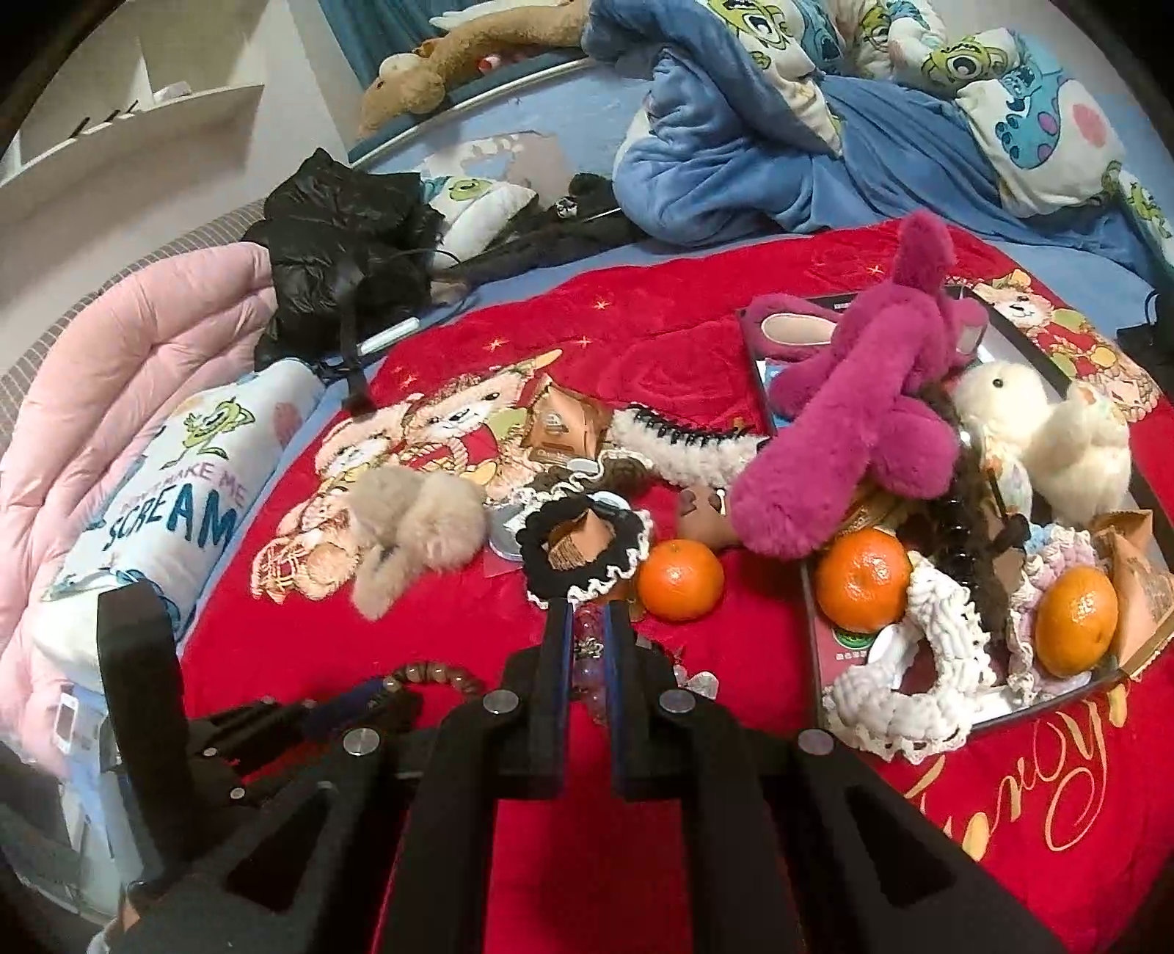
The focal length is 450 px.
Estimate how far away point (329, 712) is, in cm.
17.4
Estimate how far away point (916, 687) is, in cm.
12.5
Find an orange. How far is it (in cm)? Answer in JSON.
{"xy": [681, 580], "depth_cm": 18.5}
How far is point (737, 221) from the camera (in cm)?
60.0
